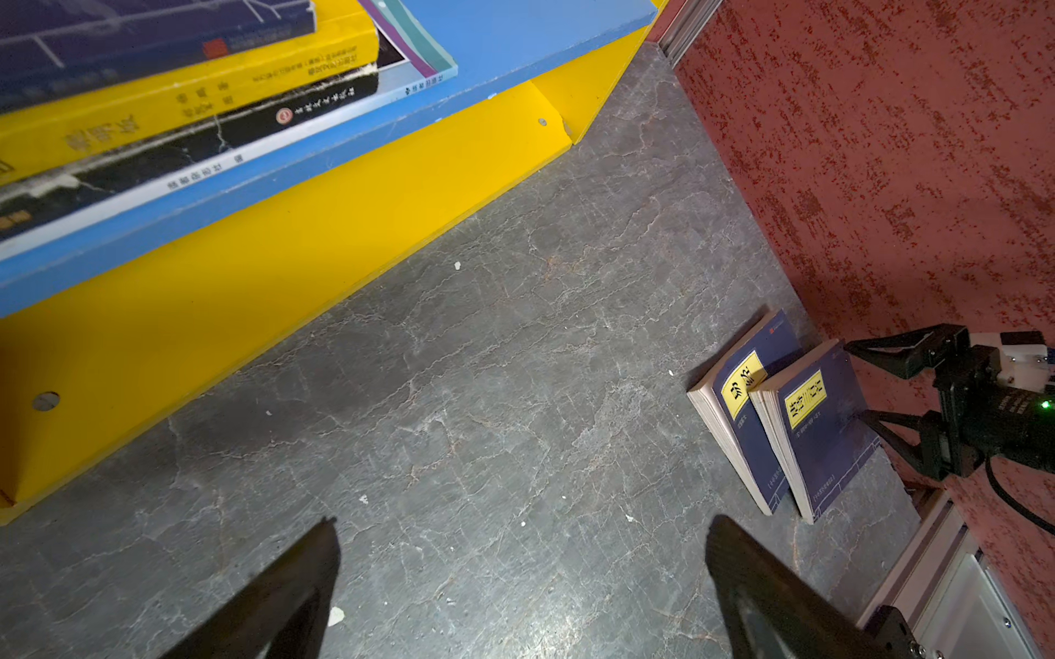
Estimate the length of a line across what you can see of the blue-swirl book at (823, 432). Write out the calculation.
Actual size ~ 13.5 cm
Endpoints: (794, 363), (846, 485)
Size in the image = sqrt((846 - 794)**2 + (485 - 363)**2) = 133 px
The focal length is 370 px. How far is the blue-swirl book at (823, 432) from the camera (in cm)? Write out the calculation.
Depth = focal length * actual size / size in the image = 370 * 13.5 / 133 = 37.6 cm
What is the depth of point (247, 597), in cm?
6.9
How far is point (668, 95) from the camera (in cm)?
55.1
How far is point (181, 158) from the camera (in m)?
0.121
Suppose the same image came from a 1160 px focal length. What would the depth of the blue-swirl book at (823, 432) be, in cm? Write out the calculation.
Depth = focal length * actual size / size in the image = 1160 * 13.5 / 133 = 117.7 cm
